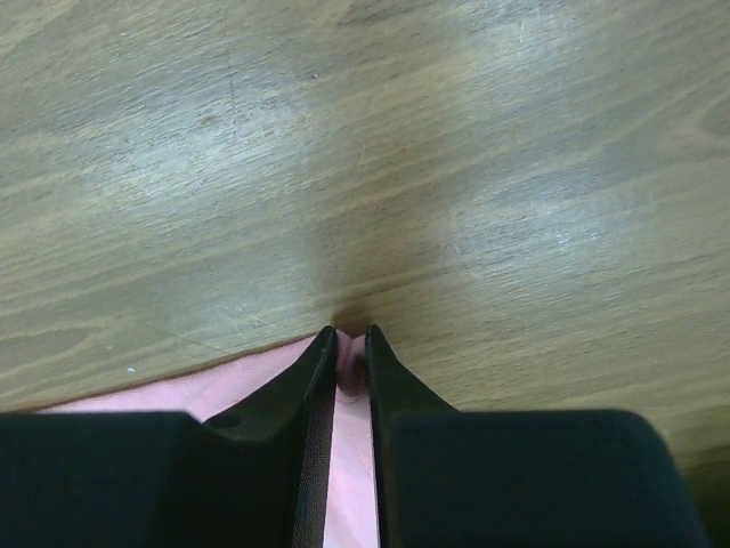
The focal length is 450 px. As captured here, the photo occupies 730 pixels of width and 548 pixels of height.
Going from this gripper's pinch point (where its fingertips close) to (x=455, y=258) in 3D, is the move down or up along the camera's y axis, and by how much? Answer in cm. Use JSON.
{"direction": "up", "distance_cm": 2.5}

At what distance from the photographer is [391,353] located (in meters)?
0.118

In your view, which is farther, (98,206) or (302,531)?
(98,206)

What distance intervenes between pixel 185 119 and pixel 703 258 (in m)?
0.160

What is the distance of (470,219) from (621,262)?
0.049 meters

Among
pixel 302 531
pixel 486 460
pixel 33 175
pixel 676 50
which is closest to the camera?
pixel 486 460

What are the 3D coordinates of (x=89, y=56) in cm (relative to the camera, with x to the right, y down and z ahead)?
(-7.7, -6.1, 12.2)

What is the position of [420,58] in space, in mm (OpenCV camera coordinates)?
(14, -57, 118)

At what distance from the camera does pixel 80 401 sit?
17.2 centimetres

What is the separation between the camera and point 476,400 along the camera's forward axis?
161 millimetres

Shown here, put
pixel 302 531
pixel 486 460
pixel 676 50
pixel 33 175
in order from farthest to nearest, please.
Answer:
pixel 33 175 > pixel 676 50 > pixel 302 531 > pixel 486 460

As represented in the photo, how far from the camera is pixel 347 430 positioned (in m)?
0.168

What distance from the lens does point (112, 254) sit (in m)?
0.146

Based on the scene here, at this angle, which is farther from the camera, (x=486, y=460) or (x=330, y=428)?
(x=330, y=428)

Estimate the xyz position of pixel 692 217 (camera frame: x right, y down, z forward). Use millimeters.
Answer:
(95, -17, 130)

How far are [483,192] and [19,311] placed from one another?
164 millimetres

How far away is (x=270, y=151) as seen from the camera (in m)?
0.130

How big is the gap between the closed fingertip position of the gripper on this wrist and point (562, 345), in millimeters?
72

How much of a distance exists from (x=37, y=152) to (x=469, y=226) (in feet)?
0.435

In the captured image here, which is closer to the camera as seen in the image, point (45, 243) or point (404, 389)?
point (404, 389)

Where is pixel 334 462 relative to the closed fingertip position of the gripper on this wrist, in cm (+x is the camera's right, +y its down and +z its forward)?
(-0.7, 5.4, 2.7)

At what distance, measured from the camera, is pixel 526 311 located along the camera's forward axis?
0.477ft

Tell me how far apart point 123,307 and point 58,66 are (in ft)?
0.248

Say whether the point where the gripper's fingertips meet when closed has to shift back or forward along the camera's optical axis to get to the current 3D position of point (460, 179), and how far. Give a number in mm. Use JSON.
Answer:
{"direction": "back", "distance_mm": 19}

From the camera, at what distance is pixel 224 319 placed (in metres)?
0.153

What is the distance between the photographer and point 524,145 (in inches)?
4.92

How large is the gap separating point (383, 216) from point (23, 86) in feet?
0.360
